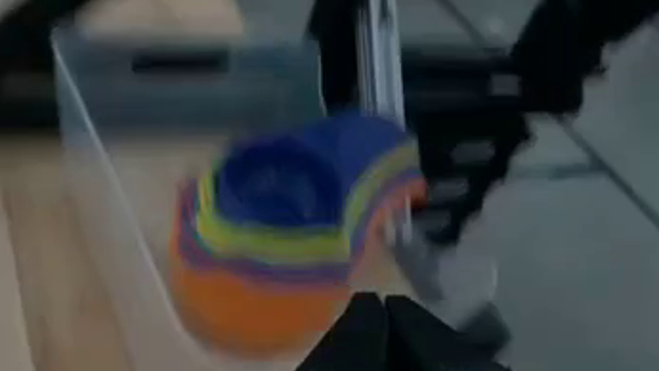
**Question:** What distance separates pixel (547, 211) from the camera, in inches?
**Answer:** 79.4 in

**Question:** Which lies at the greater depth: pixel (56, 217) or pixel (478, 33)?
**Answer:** pixel (478, 33)

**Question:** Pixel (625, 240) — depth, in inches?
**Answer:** 80.5 in

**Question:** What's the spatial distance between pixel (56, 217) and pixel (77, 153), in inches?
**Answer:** 1.8 in

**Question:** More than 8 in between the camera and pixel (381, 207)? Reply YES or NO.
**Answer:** YES

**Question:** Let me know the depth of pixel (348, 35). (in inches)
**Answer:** 15.1 in

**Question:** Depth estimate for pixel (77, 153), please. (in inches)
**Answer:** 13.2 in

